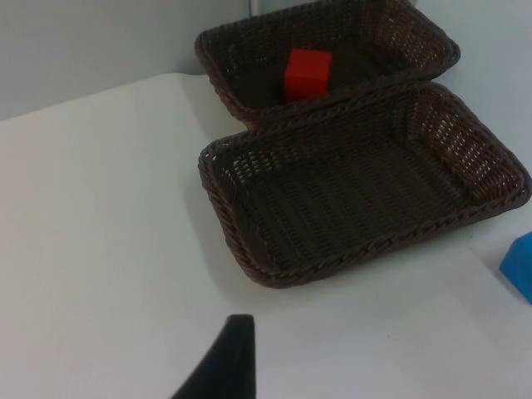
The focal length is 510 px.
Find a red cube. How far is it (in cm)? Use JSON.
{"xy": [309, 66], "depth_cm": 60.3}
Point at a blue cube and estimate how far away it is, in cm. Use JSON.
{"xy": [516, 266], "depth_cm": 47.3}
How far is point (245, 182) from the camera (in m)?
0.557
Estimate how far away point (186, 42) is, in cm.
69.9
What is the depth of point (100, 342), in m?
0.465
